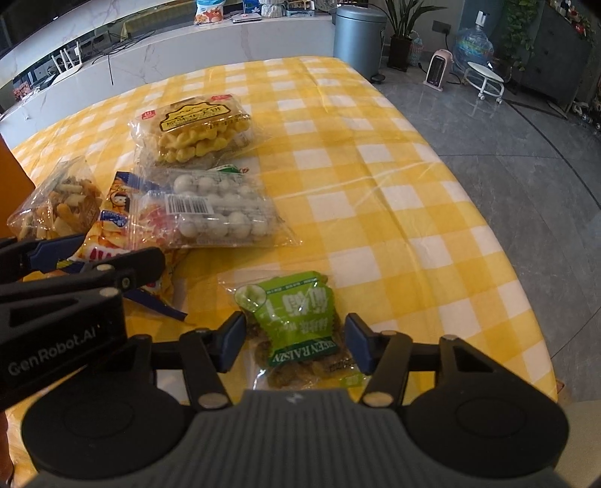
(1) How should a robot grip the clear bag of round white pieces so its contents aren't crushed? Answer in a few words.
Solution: Gently, with light pressure
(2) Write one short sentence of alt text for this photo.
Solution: A robot gripper reaches over a yellow checkered tablecloth with several packaged snacks on it.
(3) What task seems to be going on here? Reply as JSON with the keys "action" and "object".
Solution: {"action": "picking up or placing", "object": "snack packet with a green label"}
(4) From the camera, how far is the point at (224, 255)? A rough figure will do.
Solution: 19 cm
(5) Quick one: depth of the green raisin packet @ (297, 323)? A rough figure will do.
Solution: 13 cm
